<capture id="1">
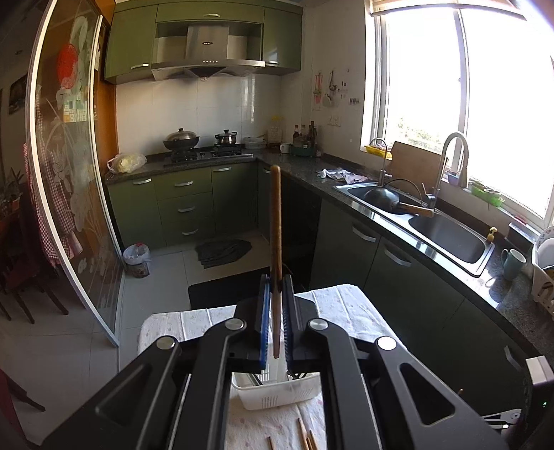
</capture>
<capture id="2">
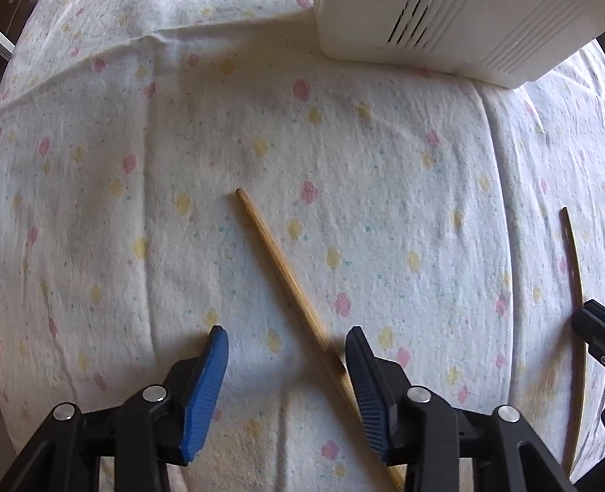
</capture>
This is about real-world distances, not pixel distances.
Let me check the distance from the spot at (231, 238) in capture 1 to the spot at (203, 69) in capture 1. 1.61 m
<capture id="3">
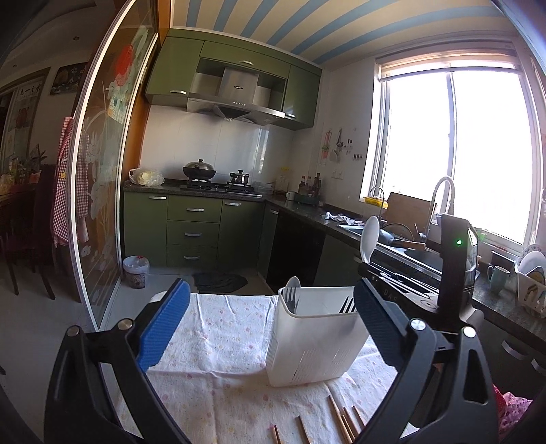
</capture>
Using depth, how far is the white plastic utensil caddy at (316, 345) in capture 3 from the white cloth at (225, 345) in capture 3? 0.18 m
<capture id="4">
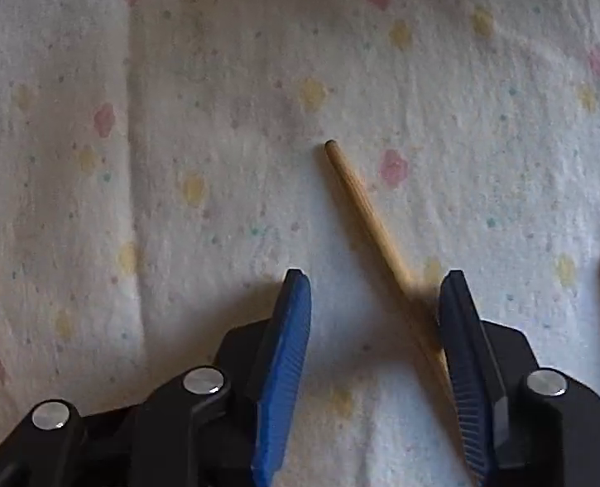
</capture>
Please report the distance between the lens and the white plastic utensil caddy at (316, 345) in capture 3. 0.23 m
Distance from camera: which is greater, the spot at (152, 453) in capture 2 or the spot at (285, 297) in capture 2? the spot at (285, 297) in capture 2
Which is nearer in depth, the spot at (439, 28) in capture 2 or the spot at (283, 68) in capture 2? the spot at (439, 28) in capture 2
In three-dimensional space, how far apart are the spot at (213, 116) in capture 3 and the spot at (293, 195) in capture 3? 1.23 m
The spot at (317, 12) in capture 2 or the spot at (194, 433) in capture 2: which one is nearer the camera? the spot at (194, 433) in capture 2
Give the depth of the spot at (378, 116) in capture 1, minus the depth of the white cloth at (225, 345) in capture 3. 1.02 m
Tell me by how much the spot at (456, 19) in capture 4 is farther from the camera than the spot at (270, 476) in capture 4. 0.05 m
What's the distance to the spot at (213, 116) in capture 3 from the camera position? 2.04 m
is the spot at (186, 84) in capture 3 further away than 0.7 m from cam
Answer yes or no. yes
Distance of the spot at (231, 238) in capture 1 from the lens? 2.11 m
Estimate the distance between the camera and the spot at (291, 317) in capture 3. 0.21 m
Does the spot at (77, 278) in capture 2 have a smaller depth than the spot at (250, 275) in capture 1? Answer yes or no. yes
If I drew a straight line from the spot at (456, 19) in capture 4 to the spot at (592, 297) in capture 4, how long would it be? 0.09 m
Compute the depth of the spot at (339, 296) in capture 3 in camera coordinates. 0.29 m
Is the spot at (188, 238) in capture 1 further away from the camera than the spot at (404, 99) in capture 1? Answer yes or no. yes
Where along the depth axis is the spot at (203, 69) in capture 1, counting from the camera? 1.45 m
